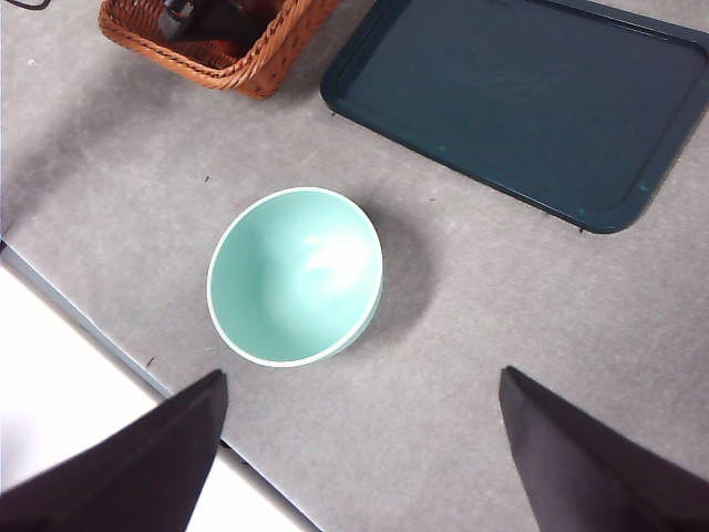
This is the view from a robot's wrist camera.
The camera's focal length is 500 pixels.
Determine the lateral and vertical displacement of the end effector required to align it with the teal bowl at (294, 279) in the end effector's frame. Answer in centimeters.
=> The alignment correction needed for the teal bowl at (294, 279) in the gripper's own frame is 5.2 centimeters to the left and 7.3 centimeters down.
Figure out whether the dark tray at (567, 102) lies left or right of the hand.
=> I'd say right.
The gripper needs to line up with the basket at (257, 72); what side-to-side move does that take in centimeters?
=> Roughly 8.1 centimeters to the left.
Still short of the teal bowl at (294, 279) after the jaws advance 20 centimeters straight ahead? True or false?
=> True.
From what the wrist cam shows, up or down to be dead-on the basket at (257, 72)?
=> Up, in the camera frame.
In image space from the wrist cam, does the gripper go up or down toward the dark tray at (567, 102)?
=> Go up to aim at the dark tray at (567, 102).
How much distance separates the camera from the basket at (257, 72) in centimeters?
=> Roughly 38.3 centimeters from the viewpoint.
